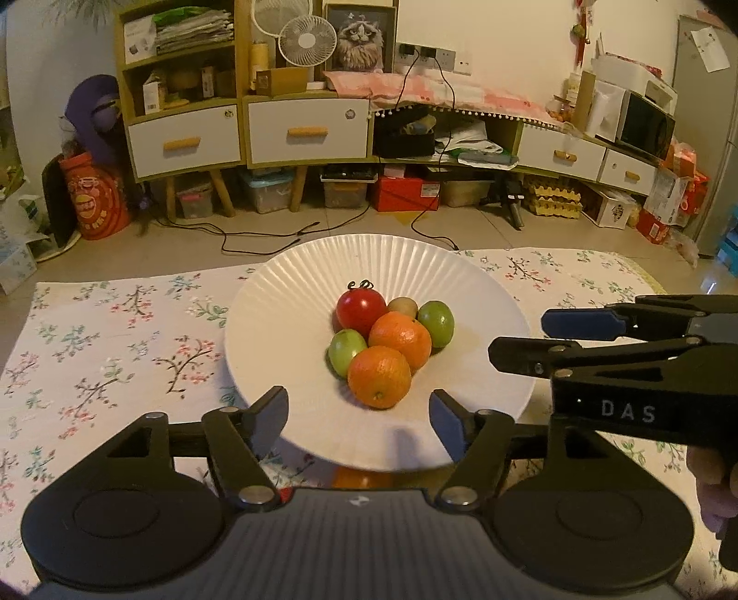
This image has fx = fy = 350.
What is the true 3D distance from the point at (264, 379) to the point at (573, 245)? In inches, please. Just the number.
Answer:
49.9
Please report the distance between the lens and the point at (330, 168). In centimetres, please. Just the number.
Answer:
103.2
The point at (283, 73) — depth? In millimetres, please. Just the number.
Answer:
780
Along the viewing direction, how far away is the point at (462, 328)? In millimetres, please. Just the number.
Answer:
254
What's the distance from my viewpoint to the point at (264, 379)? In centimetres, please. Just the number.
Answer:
19.1
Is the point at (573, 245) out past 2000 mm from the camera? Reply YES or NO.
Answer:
NO.
